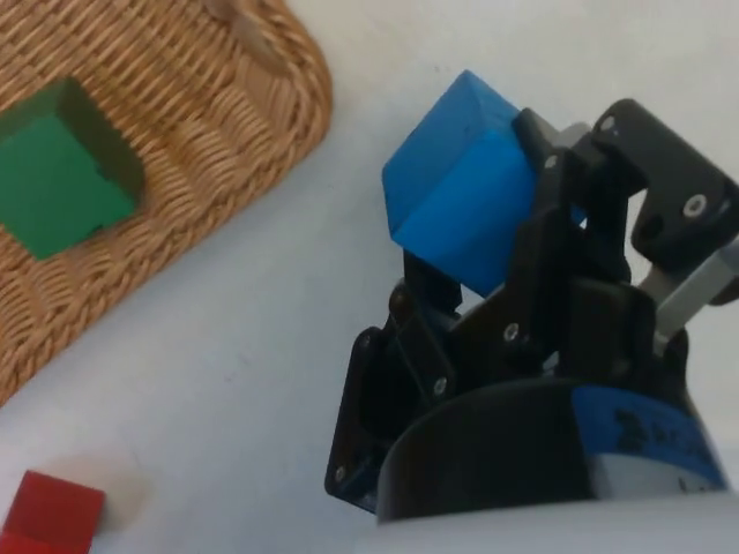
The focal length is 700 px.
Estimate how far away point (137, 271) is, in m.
0.311
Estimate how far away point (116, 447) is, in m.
0.434
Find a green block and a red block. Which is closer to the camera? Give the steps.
Green block: pixel (71, 172), depth ~ 28.0 cm
Red block: pixel (54, 513), depth ~ 41.9 cm
Comparison: 28.0 < 41.9
Closer: green block
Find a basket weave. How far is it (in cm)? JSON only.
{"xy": [219, 103], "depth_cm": 32.3}
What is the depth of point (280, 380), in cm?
42.5
